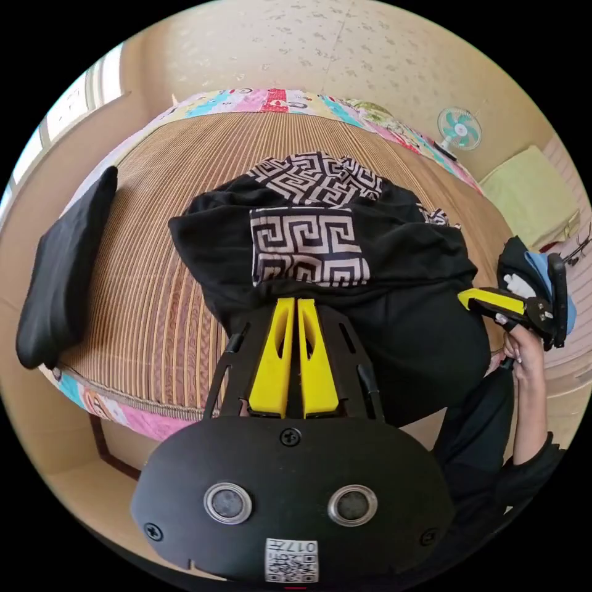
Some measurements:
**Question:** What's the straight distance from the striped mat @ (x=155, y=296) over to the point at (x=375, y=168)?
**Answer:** Roughly 50.2 centimeters in a straight line.

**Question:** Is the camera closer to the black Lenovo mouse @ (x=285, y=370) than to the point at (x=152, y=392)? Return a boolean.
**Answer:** I can't find the black Lenovo mouse in this picture.

